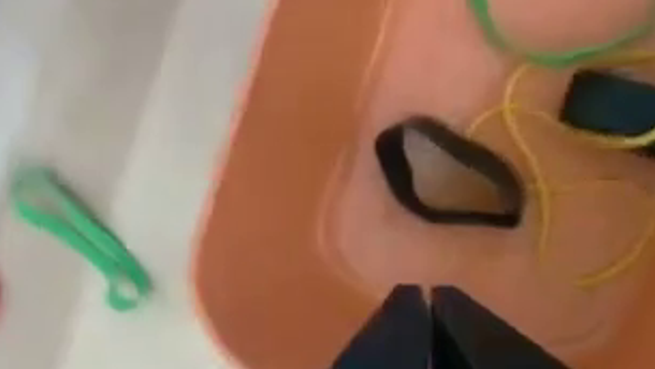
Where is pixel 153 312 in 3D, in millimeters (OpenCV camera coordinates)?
(-70, 52, 282)

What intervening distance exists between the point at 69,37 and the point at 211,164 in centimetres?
7.9

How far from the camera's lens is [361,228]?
10.11 inches

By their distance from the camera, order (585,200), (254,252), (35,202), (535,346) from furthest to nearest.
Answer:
(35,202) → (585,200) → (254,252) → (535,346)

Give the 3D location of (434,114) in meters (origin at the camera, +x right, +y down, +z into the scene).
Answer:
(0.038, -0.025, 0.249)

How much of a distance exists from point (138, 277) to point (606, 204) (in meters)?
0.18

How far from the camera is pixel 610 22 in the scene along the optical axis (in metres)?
0.23

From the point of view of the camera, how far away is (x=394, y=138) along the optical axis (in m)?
0.24

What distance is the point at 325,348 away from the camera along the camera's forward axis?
0.702 ft

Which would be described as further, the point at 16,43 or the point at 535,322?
the point at 16,43

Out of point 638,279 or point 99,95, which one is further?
point 99,95

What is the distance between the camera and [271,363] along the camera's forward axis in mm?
195

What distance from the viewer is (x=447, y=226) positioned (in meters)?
0.25

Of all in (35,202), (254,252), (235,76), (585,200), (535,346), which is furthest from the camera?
(35,202)

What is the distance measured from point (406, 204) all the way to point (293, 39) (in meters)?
0.08

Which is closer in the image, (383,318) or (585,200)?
(383,318)

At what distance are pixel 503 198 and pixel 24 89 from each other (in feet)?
0.65

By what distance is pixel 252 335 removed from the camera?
20.0 cm

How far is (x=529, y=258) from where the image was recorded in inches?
9.63

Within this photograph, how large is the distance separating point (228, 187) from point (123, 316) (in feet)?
0.40

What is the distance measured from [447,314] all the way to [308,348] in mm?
125

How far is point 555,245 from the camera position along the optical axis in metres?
0.24

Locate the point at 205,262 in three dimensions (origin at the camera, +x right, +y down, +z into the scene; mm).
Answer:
(-34, 22, 192)
